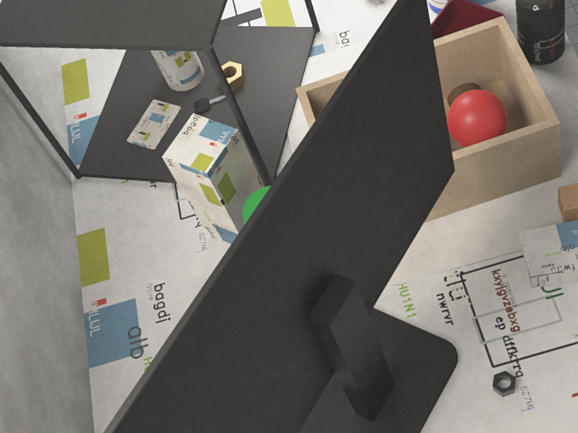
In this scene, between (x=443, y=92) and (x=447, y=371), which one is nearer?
(x=447, y=371)

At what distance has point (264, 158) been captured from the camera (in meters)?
1.463

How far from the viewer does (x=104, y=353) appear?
1359mm

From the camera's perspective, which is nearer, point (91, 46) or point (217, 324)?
point (217, 324)

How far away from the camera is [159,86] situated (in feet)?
5.219

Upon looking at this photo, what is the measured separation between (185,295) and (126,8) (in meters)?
0.399

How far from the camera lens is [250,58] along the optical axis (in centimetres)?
157.6

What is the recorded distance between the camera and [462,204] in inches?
52.49

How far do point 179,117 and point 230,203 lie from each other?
0.300 m

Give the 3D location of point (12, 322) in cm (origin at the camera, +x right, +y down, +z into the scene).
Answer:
(-31.8, 12.2, 114.0)

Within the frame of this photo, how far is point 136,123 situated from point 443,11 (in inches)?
19.87

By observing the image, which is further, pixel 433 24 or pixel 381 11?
pixel 381 11

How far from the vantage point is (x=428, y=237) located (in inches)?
52.53

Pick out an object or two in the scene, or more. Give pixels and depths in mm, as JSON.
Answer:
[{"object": "key", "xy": [206, 104], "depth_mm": 1542}]

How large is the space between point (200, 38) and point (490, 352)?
1.721 feet

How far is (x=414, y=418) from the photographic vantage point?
3.927ft

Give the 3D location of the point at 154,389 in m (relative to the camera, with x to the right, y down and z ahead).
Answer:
(-0.108, 0.139, 0.794)

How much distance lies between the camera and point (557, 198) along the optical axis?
51.96 inches
